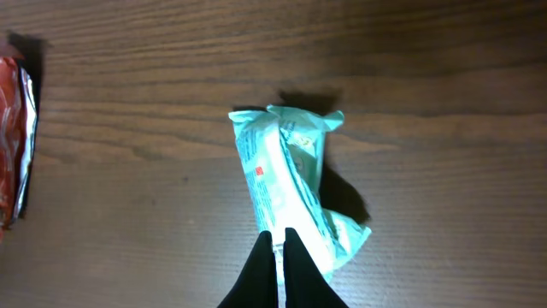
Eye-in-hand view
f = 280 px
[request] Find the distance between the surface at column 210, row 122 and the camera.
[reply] 21.6cm
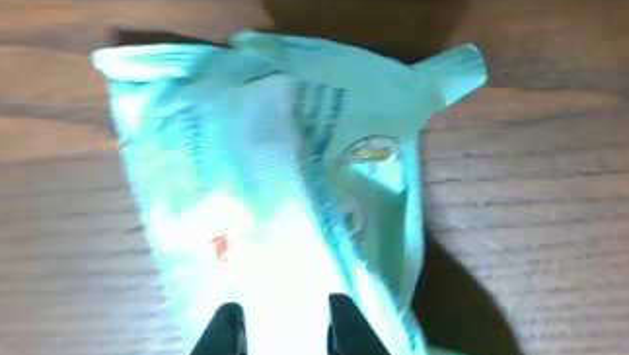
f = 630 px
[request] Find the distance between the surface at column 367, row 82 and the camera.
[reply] 13.1cm
